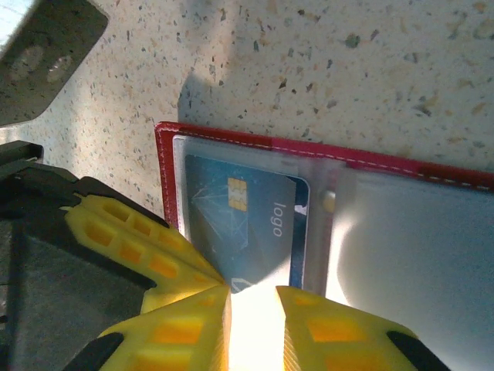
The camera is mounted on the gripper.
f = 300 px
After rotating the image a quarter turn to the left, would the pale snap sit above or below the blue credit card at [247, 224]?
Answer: above
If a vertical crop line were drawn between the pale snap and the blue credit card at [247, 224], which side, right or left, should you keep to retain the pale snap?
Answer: right
